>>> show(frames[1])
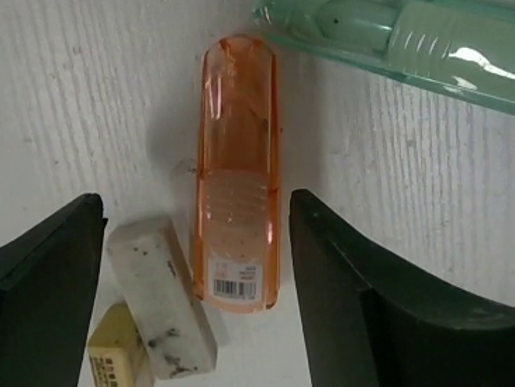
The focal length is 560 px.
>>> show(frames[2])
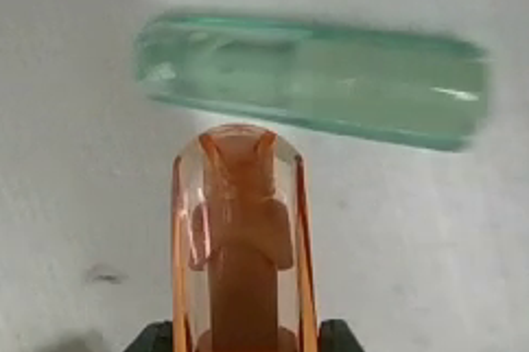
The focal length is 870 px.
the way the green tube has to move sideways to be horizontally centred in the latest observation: left.
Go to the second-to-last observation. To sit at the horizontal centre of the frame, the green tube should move left.
